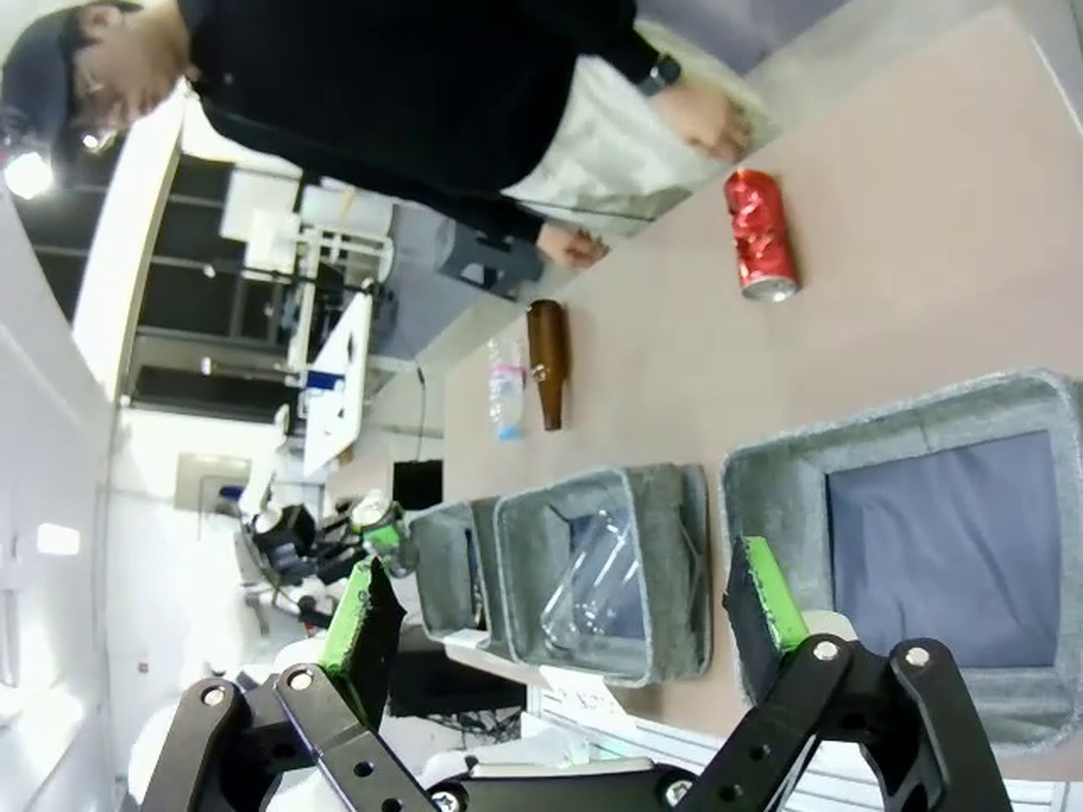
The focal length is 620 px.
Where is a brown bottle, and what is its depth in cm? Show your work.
Pixel: (547, 320)
Endpoints: (544, 299), (556, 429)
Apparent size = √((556 - 544)² + (429 - 299)²) = 131 px
Real size ≈ 19.0 cm
Distance = focal length · real size / apparent size = 620 · 19.0 / 131 = 89.9 cm
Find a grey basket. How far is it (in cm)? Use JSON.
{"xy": [664, 498], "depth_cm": 58.7}
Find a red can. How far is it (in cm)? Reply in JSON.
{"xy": [753, 198], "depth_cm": 53.6}
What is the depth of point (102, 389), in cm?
451.0
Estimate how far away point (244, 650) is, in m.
0.723
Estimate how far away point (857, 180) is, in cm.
47.4
